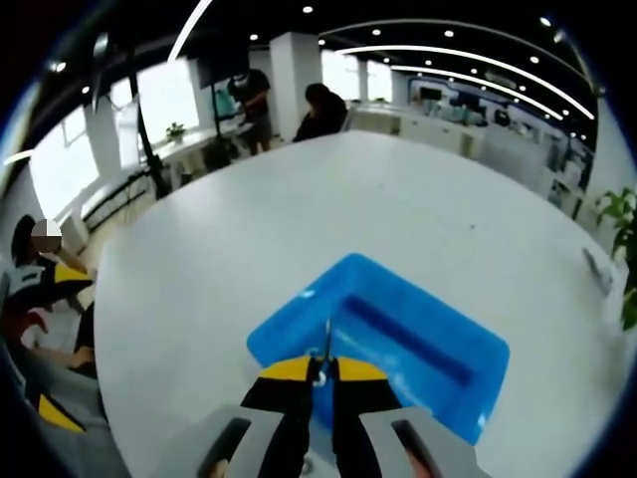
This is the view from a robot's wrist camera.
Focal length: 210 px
Query: If I'm looking through this camera, how far away is pixel (430, 93)? I need it in cm. Format: JSON
Result: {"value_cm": 317.2}
Query: how far away is pixel (420, 184) from the camera in this shot
I need it in cm. Format: JSON
Result: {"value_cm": 42.8}
Query: How far would I have to move to get from pixel (420, 184) to pixel (227, 161) in a straight line? I need it in cm. Format: JSON
Result: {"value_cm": 192.9}
Query: As seen in the photo, which lies farther from the camera: pixel (373, 88) or pixel (227, 161)? Format: JSON
Result: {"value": "pixel (373, 88)"}
